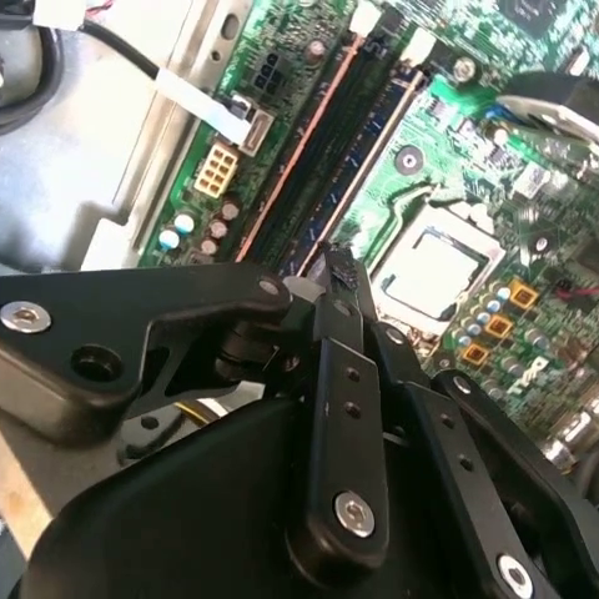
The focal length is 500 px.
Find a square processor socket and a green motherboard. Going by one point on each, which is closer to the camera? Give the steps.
Square processor socket: at (441, 261), depth ~ 22.1 cm
Green motherboard: at (355, 184), depth ~ 17.7 cm
Compare the depths: 17.7 < 22.1
Answer: green motherboard
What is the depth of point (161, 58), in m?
0.20
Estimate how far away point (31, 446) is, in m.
0.06
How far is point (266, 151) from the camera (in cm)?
19.3
